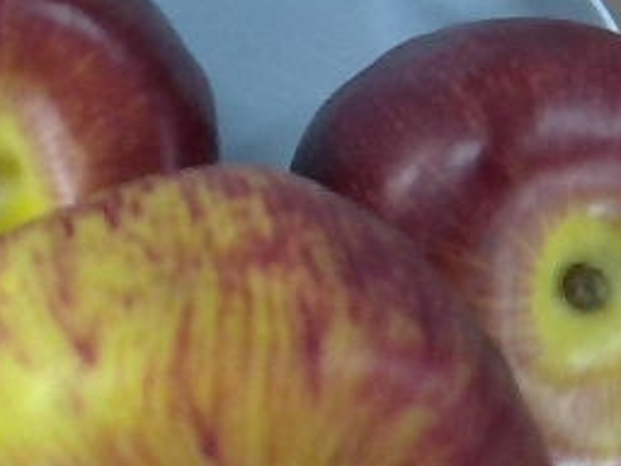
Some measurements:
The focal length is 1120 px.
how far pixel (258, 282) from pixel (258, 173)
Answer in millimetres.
18 millimetres
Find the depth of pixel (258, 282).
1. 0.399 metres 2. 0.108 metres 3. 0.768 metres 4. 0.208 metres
2. 0.108 metres
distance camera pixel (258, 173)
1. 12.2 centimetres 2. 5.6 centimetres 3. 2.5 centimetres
1. 12.2 centimetres
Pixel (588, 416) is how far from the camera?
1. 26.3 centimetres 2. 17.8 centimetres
2. 17.8 centimetres
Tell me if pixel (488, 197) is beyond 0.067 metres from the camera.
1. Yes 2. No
1. Yes
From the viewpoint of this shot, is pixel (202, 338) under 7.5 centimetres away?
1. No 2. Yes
1. No
